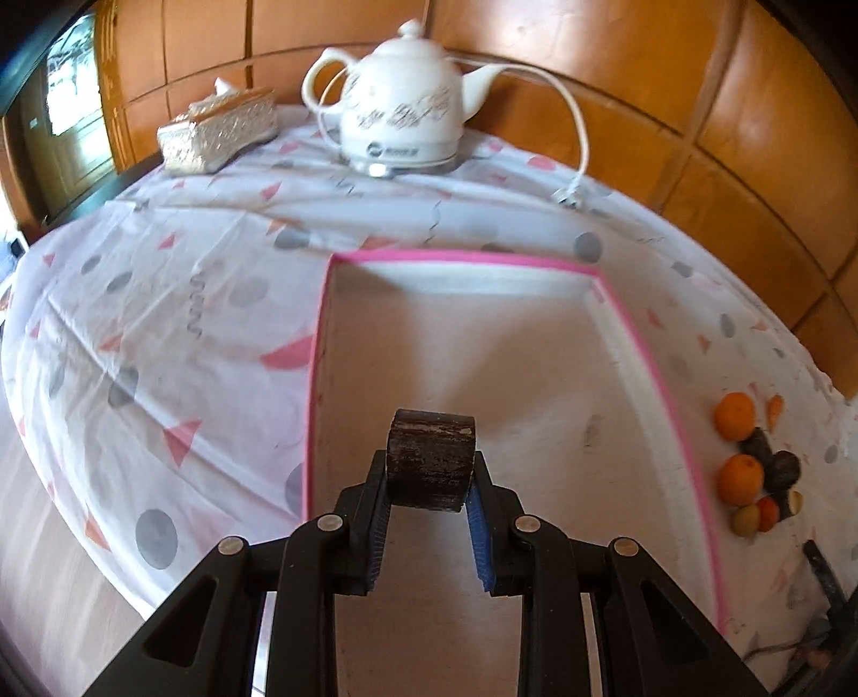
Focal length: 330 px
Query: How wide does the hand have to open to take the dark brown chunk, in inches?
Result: 1.1 inches.
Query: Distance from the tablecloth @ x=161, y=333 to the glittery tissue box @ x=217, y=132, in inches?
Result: 13.4 inches.
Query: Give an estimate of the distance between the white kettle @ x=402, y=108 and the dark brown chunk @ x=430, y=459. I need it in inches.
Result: 13.2 inches.
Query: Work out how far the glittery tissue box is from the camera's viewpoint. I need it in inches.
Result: 11.4 inches.
